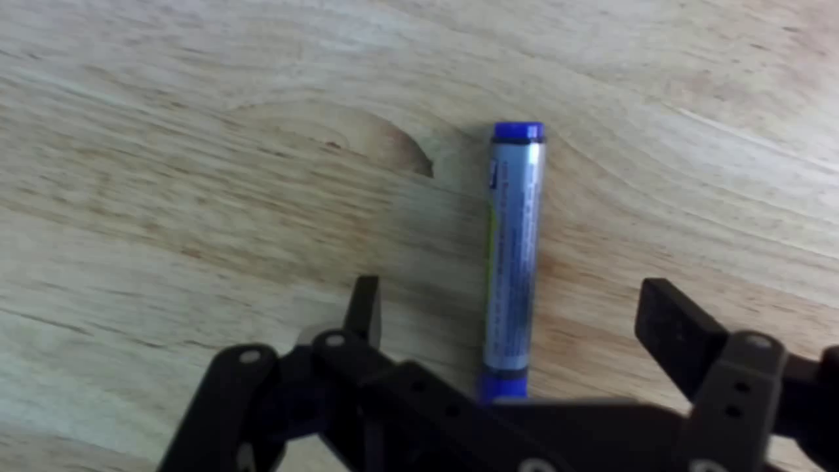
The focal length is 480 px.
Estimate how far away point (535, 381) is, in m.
0.198
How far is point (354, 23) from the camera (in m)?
0.166
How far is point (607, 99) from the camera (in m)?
0.171
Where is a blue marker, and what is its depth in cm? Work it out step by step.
Position in the image: (516, 166)
Endpoints: (489, 260), (536, 264)
Span in the image = sqrt((536 - 489)^2 + (264 - 260)^2) = 47 px
Actual span ≈ 1.7 cm
Distance = focal length * actual span / span in the image = 480 * 1.7 / 47 = 17.4 cm
